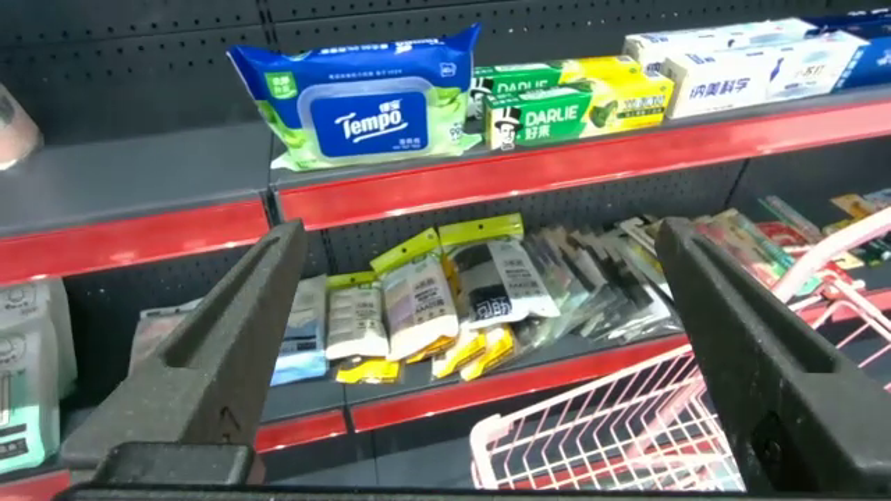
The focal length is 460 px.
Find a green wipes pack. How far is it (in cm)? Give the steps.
Pixel: (359, 103)
Opposite edges: (260, 108), (466, 90)
Span in pixels = √((466 - 260)² + (108 - 90)²) = 207 px
True span ≈ 17.5 cm
Depth = focal length × true span / span in pixels = 460 × 17.5 / 207 = 38.9 cm
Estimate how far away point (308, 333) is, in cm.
77.2
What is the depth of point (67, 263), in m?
0.392
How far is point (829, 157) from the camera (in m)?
0.979
